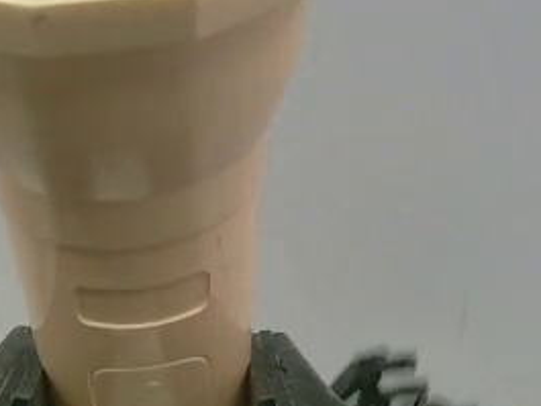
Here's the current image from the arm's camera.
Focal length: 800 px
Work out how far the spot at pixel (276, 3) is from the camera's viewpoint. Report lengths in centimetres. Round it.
8
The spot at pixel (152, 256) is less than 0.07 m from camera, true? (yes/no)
no
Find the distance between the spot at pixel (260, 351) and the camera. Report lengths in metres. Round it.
0.13
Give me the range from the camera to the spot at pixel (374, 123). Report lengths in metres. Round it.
0.40
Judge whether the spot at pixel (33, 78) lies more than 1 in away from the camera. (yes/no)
yes
